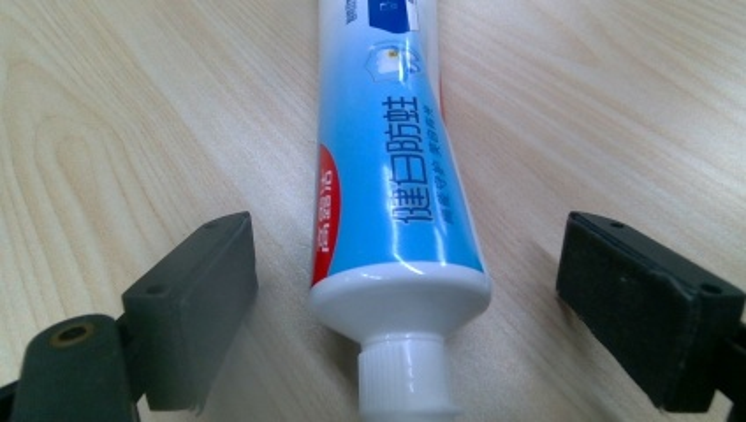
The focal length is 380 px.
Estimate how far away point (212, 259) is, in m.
0.070
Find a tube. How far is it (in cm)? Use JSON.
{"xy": [402, 285], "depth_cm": 7.0}
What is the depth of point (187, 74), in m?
0.143
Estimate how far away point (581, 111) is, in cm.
13.4
